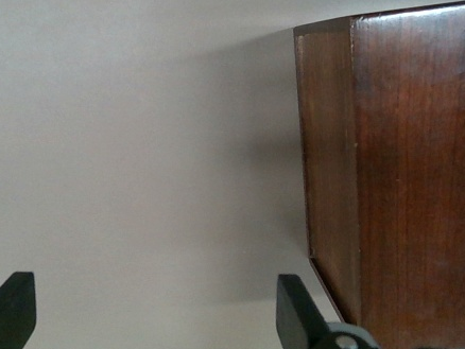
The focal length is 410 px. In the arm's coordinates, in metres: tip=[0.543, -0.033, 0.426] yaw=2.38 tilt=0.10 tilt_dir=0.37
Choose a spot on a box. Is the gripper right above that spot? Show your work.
Box: at (417, 178)
Going straight down, the gripper lands at: (187, 129)
Error right in the image ≈ 0.217 m
Error up in the image ≈ -0.016 m
Image right, in the arm's axes = (cos(yaw), sin(yaw)) = (cos(2.38), sin(2.38)) = (-0.724, 0.690)
Image up, in the arm's axes = (-sin(yaw), cos(yaw)) = (-0.690, -0.724)
Move = error right · image right + error up · image up = 0.217 · (-0.724, 0.690) + (-0.016) · (-0.690, -0.724) = (-0.146, 0.161) m
Target = tip + move = (0.543, -0.033) + (-0.146, 0.161) = (0.397, 0.128) m
Length of the move = √((-0.146)² + 0.161²) = 0.217 m
Lined up (within 0.02 m)? 0.217 ≥ 0.02, so no
